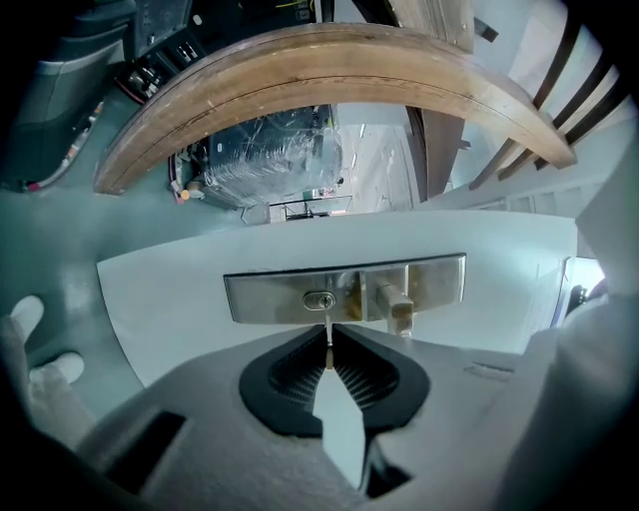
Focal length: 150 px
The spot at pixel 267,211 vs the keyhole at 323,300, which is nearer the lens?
the keyhole at 323,300
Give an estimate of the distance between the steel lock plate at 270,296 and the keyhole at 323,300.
62 millimetres
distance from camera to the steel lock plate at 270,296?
165 millimetres
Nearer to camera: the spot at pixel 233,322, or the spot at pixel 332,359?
the spot at pixel 332,359
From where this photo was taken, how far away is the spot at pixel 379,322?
155 millimetres
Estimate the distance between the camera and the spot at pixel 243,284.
166 millimetres
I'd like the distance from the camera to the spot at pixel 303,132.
615 millimetres
